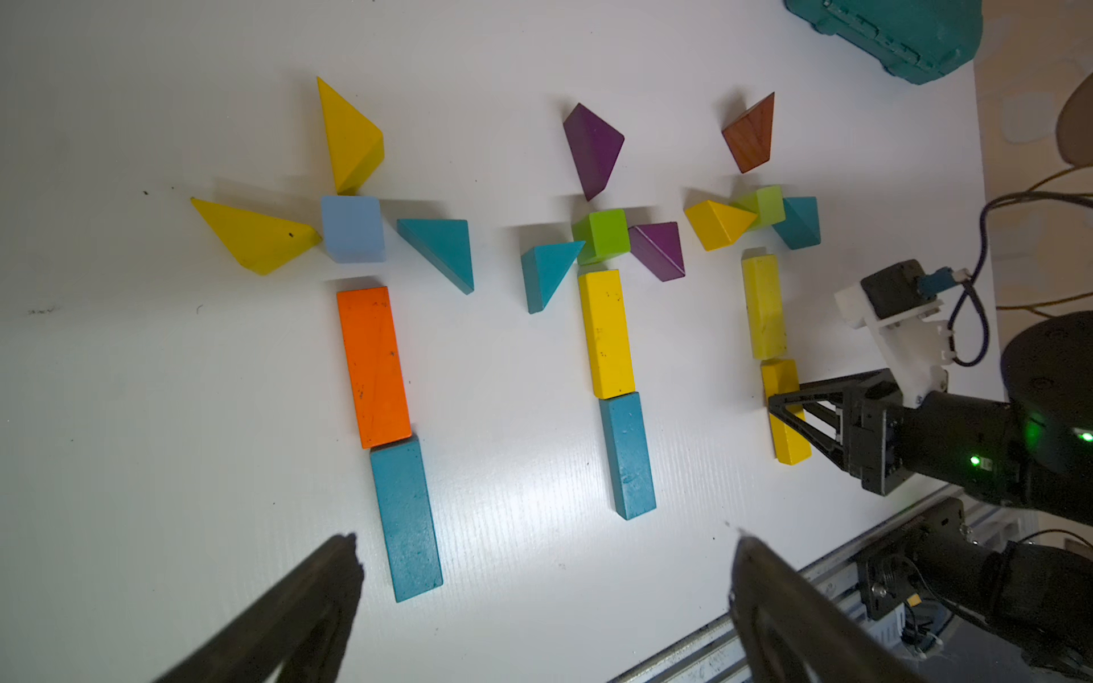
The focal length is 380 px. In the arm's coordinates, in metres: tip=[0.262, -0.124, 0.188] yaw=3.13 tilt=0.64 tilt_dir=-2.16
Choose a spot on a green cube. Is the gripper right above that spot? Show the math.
Green cube: at (769, 205)
Spot straight below the gripper: (448, 434)
Error right in the image ≈ 0.264 m
Error up in the image ≈ 0.170 m
Image right, in the arm's axes = (cos(yaw), sin(yaw)) = (cos(3.13), sin(3.13)) = (-1.000, 0.012)
Image up, in the arm's axes = (-sin(yaw), cos(yaw)) = (-0.012, -1.000)
Move = error right · image right + error up · image up = 0.264 · (-1.000, 0.012) + 0.170 · (-0.012, -1.000) = (-0.266, -0.167) m
Target = tip + move = (0.262, -0.124) + (-0.266, -0.167) = (-0.004, -0.291) m
Length of the move = √((-0.266)² + (-0.167)²) = 0.314 m
Lined up (within 0.02 m)? 0.314 ≥ 0.02, so no
